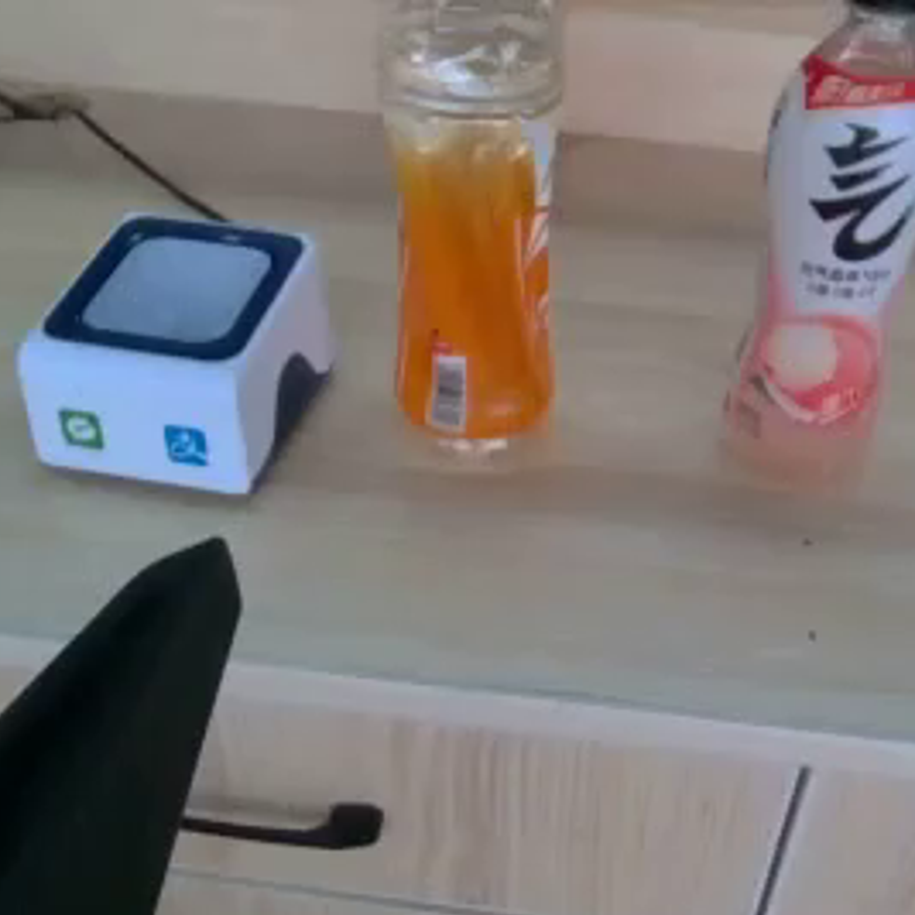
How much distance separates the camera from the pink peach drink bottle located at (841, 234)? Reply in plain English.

Its depth is about 41.3 cm.

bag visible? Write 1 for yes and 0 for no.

0

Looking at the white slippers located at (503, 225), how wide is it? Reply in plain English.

I'd need a view that shows the white slippers, and this one doesn't.

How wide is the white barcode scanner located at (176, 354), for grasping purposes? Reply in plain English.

Probably around 12.0 cm.

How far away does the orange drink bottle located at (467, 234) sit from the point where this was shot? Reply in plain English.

42.2 cm.

